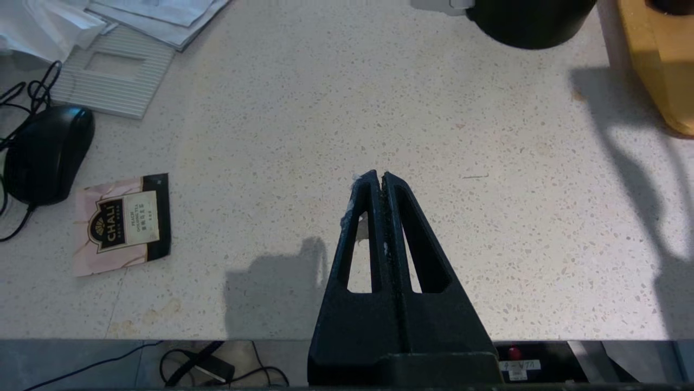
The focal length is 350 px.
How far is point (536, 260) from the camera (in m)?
0.320
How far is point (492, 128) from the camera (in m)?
0.368
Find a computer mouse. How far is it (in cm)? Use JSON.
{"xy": [46, 151], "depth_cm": 35.9}
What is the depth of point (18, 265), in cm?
34.4
